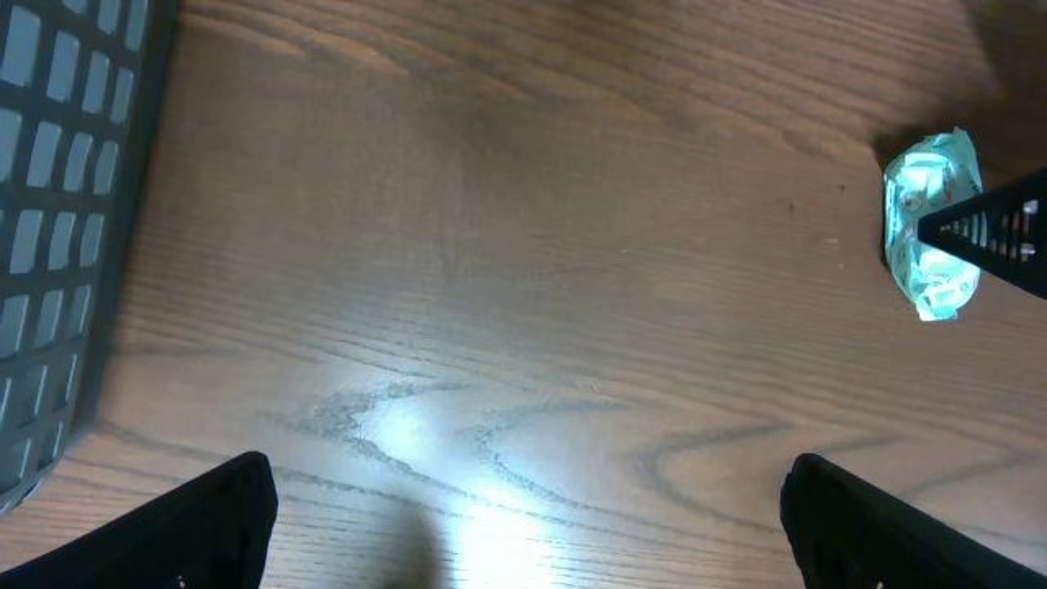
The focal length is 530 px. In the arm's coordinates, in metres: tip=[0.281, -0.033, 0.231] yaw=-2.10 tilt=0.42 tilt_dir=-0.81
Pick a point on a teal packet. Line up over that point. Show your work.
Teal packet: at (933, 179)
Going straight down, the gripper lands at: (480, 329)
Gap right in the image ≈ 0.277 m
Gap up in the image ≈ 0.096 m
Image right, in the arm's axes = (cos(yaw), sin(yaw)) = (cos(-2.10), sin(-2.10)) = (-0.505, -0.863)
Image up, in the arm's axes = (-sin(yaw), cos(yaw)) = (0.863, -0.505)
Move = gap right * image right + gap up * image up = 0.277 * (-0.505, -0.863) + 0.096 * (0.863, -0.505) = (-0.057, -0.288) m
Goal = tip + move = (0.281, -0.033) + (-0.057, -0.288) = (0.224, -0.321) m
Length of the move = sqrt((-0.057)^2 + (-0.288)^2) = 0.294 m
Lined up before moving (within 0.02 m)? 0.294 >= 0.02, so no
